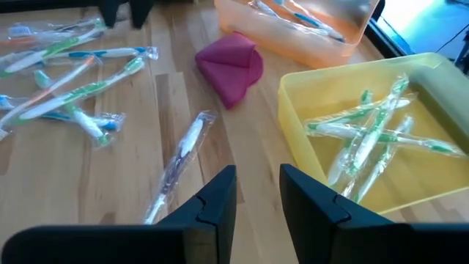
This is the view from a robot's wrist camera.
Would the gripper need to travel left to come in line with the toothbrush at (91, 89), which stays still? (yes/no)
Yes
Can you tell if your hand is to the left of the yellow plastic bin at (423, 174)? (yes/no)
Yes
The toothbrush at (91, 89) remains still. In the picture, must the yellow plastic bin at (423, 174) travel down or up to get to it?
up
